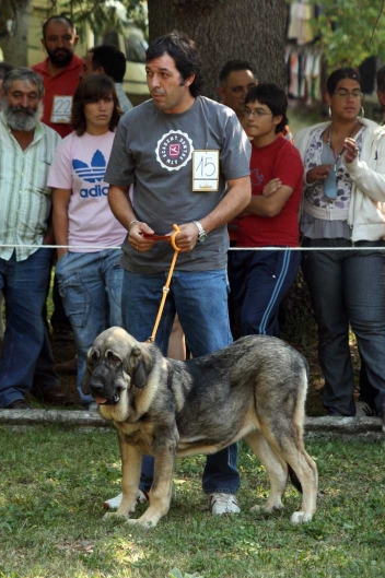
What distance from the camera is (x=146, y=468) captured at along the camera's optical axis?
12.4m

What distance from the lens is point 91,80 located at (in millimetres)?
15562

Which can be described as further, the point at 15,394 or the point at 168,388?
the point at 15,394

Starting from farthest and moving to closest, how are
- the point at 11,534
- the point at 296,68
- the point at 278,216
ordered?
1. the point at 296,68
2. the point at 278,216
3. the point at 11,534

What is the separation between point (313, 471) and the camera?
462 inches

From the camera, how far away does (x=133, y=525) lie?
11.0 m

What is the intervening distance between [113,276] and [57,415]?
107 cm

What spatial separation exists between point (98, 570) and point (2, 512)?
191 cm

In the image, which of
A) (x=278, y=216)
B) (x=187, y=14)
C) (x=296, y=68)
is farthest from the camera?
(x=296, y=68)

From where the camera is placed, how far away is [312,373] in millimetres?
18828

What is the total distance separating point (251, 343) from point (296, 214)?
3.90m

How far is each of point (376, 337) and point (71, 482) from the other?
3246 millimetres

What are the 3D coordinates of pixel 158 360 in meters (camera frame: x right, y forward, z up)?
(-0.18, 11.19, -0.37)

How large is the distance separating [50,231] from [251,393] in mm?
4874

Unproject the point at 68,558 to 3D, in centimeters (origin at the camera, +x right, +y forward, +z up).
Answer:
(-58, 1005, -125)

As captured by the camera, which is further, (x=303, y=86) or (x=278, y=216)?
(x=303, y=86)

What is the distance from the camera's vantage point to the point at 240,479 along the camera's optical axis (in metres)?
12.5

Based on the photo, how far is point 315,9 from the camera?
44.9 metres

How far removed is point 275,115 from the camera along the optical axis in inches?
614

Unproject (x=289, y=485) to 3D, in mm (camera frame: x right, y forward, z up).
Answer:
(584, 13064, -1187)

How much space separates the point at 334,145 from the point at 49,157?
84.5 inches

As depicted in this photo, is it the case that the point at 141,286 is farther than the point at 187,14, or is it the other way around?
the point at 187,14

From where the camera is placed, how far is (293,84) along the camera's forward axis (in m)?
49.0
